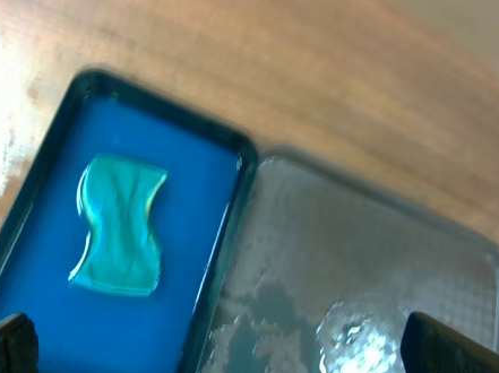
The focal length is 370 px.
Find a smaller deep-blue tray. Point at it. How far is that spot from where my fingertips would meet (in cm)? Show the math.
Where the fingertips would meet: at (216, 333), depth: about 9.5 cm
Smaller deep-blue tray: at (120, 343), depth: about 32.4 cm
Forward = object depth - fingertip depth = 32.4 - 9.5 = 22.9 cm
Right of the fingertips: about -8.7 cm
Down from the fingertips: about 9.0 cm
Distance = sqrt(forward^2 + right^2 + down^2) = sqrt(22.9^2 + (-8.7)^2 + 9.0^2) = 26.1 cm
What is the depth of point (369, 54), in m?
0.493
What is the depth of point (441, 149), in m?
0.503
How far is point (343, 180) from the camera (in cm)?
43.2
